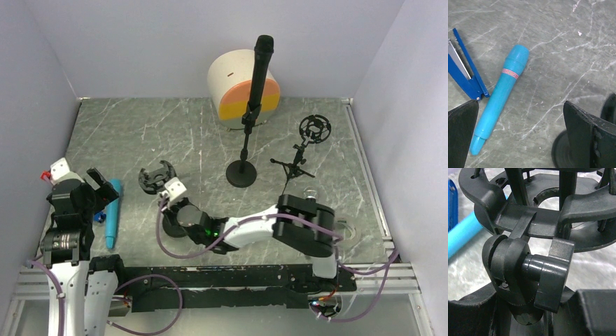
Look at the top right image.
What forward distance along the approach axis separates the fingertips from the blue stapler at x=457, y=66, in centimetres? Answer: The approach-axis offset between the TCP and the blue stapler at x=457, y=66 is 13.0 cm.
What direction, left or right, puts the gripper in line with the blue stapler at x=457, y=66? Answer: With respect to the fingers, the blue stapler at x=457, y=66 is located on the left.
